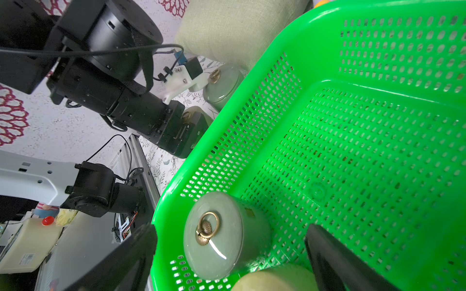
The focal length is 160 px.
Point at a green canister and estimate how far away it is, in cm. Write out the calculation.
Position in the image: (227, 228)
Edges: (186, 257), (255, 209)
Size in the image = sqrt((255 - 186)**2 + (257 - 209)**2) = 84 px
Actual size ~ 9.1 cm
Depth = focal length * actual size / size in the image = 160 * 9.1 / 84 = 17.3 cm
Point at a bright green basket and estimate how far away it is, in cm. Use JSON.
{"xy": [334, 141], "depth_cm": 22.6}
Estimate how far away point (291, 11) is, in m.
0.302
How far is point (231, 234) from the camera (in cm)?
15.9
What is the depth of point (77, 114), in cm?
52.9
